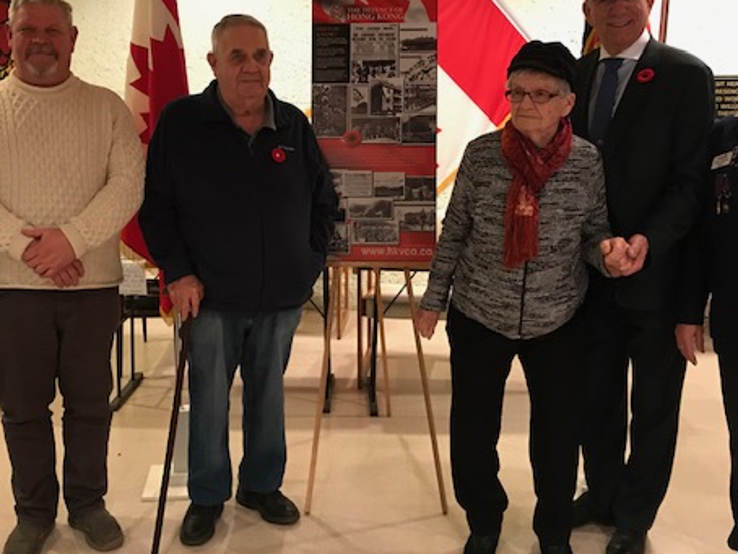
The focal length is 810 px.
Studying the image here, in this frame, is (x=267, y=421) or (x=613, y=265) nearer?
(x=613, y=265)

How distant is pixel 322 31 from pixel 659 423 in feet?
5.40

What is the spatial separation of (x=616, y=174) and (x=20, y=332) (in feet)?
5.89

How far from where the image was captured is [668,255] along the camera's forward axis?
235cm

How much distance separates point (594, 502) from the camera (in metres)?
2.75

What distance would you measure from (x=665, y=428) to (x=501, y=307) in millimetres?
701

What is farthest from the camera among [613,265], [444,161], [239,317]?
[444,161]

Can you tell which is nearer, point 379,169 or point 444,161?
point 379,169

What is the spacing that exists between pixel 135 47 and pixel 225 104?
1.20m

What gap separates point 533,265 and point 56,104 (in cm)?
144

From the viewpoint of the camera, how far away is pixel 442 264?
233cm

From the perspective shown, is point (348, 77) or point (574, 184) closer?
point (574, 184)

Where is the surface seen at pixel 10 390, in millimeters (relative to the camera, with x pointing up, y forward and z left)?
(-340, 2432, 1073)

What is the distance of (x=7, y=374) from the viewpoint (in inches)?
95.2

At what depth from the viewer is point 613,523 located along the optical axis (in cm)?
275

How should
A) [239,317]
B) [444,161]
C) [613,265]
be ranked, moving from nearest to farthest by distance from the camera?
[613,265], [239,317], [444,161]

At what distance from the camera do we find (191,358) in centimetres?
258

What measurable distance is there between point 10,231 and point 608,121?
1.73 m

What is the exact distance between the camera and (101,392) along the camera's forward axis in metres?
2.55

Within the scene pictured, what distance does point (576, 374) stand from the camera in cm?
232

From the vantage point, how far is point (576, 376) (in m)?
2.32

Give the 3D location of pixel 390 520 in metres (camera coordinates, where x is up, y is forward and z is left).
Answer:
(-0.84, 2.81, -0.08)

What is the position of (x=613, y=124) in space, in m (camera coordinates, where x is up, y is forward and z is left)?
(0.44, 2.31, -0.70)
